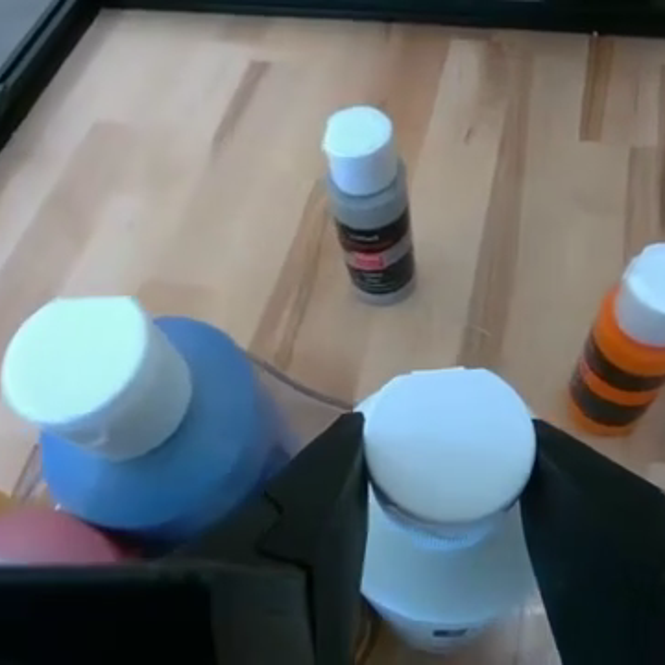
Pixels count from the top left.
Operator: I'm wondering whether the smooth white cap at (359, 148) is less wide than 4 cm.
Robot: Yes
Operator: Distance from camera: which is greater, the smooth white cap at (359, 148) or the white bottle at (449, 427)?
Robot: smooth white cap
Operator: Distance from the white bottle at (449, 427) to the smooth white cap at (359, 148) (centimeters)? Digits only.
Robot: 15
